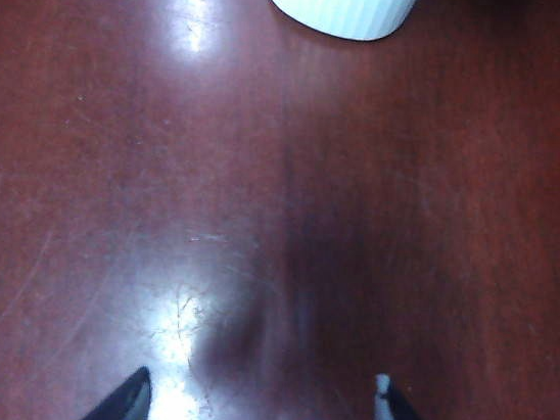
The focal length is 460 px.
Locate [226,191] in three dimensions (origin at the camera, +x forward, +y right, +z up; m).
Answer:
(0.242, -0.028, 0.010)

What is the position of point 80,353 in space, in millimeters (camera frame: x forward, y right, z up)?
(228, -94, -68)

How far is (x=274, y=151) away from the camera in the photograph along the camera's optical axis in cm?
24.6

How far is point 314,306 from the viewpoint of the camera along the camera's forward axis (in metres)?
0.233

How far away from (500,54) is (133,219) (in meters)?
0.221

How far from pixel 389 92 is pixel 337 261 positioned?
3.86 inches

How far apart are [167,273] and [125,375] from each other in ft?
0.165

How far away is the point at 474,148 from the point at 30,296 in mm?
239

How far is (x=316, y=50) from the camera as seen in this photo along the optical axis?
256 millimetres

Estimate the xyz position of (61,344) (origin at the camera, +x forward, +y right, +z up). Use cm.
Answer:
(22.8, -10.3, -6.4)

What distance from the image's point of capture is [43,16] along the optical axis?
258mm

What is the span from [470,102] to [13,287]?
0.834ft

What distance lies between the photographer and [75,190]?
0.242 m

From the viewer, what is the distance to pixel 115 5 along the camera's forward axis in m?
0.260

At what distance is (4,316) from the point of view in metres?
0.231

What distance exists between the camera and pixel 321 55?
0.256 meters

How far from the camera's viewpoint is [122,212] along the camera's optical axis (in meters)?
0.240

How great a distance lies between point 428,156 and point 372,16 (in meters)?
0.078
